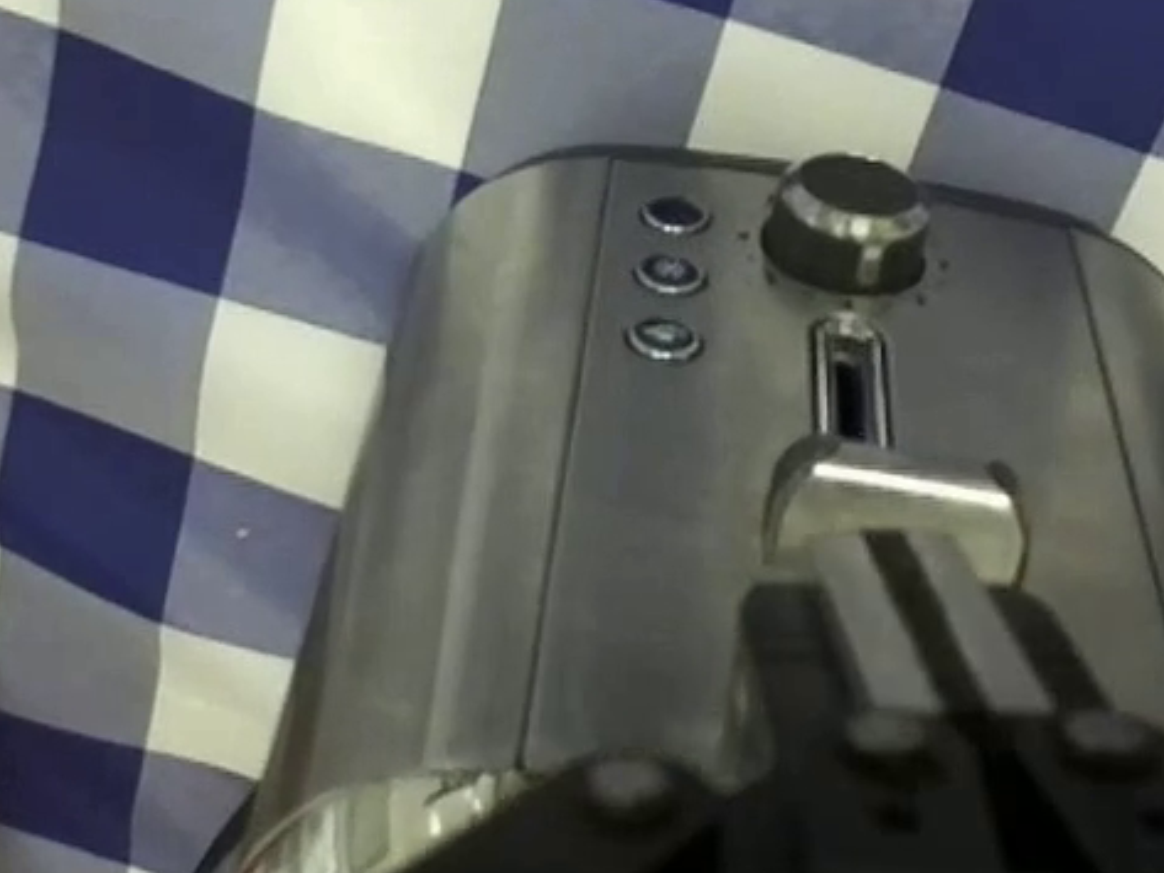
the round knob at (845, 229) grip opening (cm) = 2.4
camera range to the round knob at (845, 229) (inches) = 10.7
